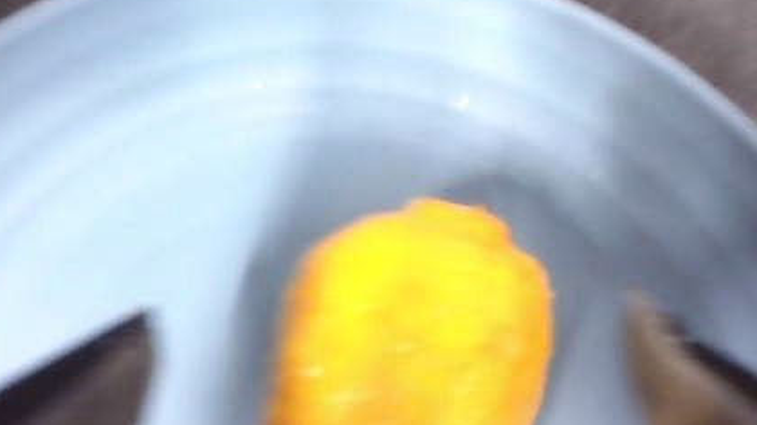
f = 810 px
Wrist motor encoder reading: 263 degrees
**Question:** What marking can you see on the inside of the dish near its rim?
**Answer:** Curved, concentric rings

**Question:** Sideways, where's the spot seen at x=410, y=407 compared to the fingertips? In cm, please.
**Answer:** The horizontal offset in the image from the tool tip to the spot seen at x=410, y=407 is 0.2 cm to the right.

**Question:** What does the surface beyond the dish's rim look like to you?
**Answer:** It is a brownish surface, visible in the top corners.

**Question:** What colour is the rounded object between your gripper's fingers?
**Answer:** Bright yellow-orange

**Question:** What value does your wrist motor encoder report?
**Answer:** 263 degrees

